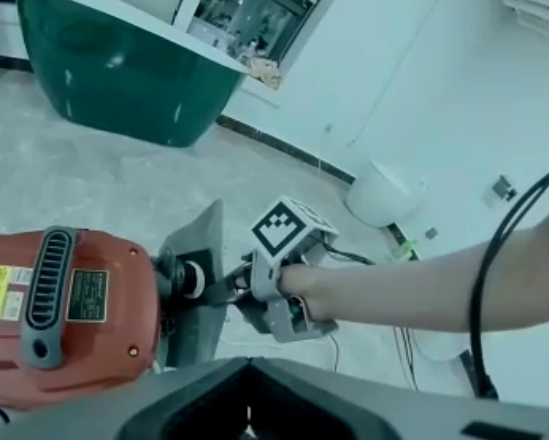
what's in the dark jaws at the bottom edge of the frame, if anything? Nothing visible
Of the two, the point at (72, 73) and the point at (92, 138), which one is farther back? the point at (92, 138)
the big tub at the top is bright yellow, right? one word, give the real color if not Green
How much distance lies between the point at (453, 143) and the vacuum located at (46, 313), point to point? approximately 2.705 m
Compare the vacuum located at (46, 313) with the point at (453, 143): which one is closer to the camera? the vacuum located at (46, 313)
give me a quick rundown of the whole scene A bathroom-like room with a pale floor, a large tub at the top and a white toilet-like fixture on the right. A red machine with a dark handle sits at the left. A person's arm reaches in from the right, holding a device with a black-and-white marker cube up to the machine's dark connector.
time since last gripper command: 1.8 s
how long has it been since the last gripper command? It has been 1.8 s since the last gripper command.
